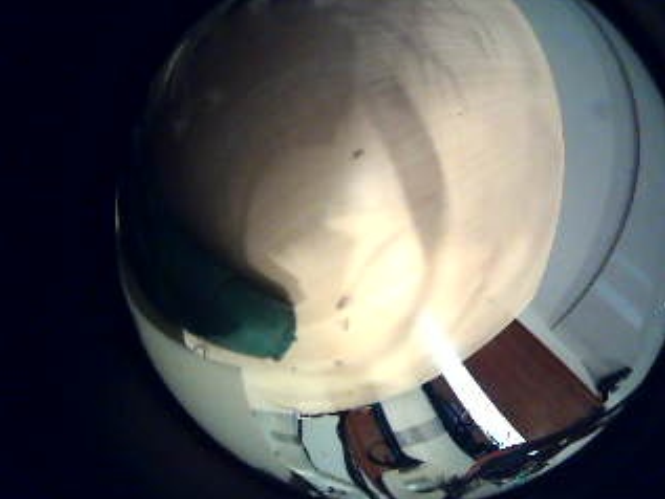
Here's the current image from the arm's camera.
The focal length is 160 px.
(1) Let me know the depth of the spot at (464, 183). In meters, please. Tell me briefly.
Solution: It's roughly 0.04 m from the lens.
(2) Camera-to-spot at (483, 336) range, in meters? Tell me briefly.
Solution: Somewhere near 0.14 m.
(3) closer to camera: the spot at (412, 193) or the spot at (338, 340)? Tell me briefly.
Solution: Should be the spot at (412, 193).
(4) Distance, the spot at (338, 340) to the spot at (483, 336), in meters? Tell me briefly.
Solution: roughly 0.21 m
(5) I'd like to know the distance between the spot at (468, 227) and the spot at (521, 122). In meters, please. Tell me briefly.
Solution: Around 0.07 m.
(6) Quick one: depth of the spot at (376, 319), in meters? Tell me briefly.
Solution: 0.08 m, roughly.
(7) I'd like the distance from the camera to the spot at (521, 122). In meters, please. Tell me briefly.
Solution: I'd say 0.02 m.
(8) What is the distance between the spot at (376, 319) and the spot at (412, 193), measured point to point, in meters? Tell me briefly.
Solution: Best guess: 0.07 m.
